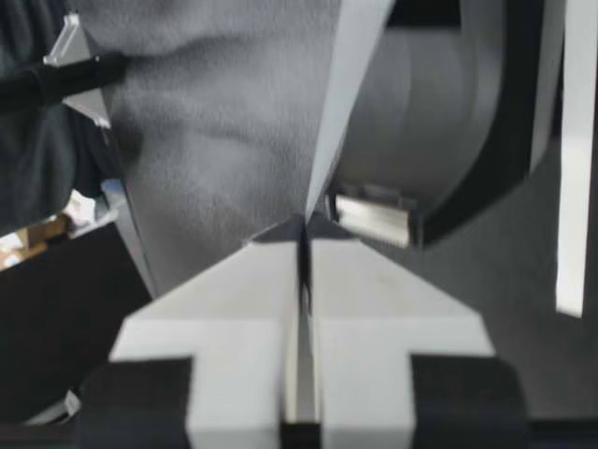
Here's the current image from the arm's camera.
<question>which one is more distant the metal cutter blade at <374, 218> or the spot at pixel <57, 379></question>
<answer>spot at pixel <57, 379></answer>
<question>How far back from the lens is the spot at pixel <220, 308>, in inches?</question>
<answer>2.8</answer>
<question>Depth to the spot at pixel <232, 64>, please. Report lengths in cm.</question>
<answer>28.1</answer>
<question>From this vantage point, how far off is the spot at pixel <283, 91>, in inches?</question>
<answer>10.4</answer>
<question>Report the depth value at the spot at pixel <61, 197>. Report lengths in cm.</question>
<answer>71.1</answer>
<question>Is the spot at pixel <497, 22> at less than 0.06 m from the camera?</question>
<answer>no</answer>
